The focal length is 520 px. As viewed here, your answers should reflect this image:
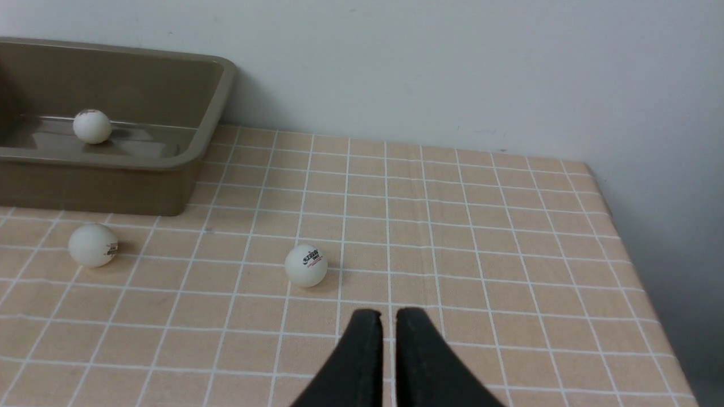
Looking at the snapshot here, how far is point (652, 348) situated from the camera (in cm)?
47.0

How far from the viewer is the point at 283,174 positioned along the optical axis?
2.028 feet

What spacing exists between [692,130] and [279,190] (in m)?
0.531

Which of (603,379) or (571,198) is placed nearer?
(603,379)

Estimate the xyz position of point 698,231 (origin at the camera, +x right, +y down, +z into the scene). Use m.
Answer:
(0.508, 0.042, 0.770)

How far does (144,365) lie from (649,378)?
16.76 inches

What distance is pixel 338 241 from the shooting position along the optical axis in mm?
540

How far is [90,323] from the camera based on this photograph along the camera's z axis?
43.9 centimetres

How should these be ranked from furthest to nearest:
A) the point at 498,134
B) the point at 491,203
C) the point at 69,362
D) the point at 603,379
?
the point at 498,134
the point at 491,203
the point at 603,379
the point at 69,362

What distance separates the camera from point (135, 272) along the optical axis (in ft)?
1.591

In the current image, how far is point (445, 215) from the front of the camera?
0.587 m

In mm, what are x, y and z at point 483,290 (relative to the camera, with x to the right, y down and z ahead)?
(120, 86, 505)

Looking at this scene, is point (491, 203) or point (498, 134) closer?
point (491, 203)

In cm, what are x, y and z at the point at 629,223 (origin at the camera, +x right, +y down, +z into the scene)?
(40.0, 3.1, 76.8)

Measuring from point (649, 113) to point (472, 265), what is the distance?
32.8cm

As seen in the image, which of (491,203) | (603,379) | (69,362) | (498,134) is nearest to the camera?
(69,362)

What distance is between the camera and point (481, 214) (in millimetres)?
595

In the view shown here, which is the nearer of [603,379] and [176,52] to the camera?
[603,379]

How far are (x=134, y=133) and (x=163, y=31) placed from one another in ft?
0.423

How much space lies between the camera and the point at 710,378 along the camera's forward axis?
1.013 metres

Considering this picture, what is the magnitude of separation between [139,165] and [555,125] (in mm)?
497

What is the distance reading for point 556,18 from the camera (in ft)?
1.902

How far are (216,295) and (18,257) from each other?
18.9 cm
